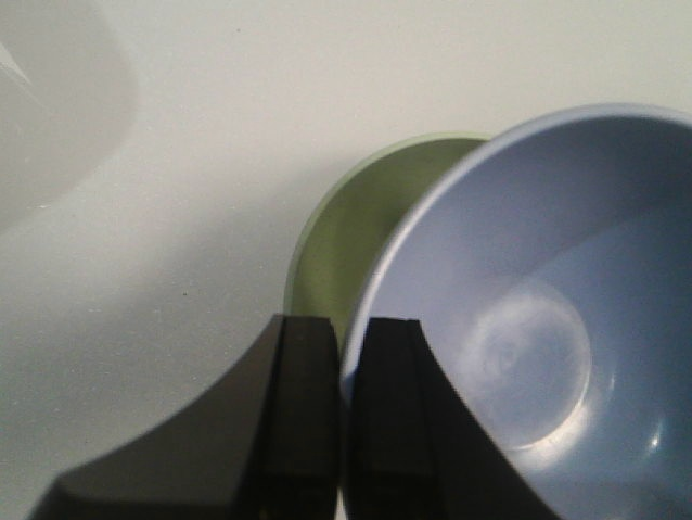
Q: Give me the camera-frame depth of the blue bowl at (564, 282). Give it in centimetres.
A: 16.2
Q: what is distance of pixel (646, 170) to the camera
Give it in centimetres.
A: 13.6
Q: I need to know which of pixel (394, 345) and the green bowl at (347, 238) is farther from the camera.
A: green bowl at (347, 238)
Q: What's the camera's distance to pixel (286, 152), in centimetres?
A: 24.7
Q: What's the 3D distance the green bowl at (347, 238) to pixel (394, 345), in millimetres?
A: 111
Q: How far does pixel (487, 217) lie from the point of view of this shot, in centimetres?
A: 14.0
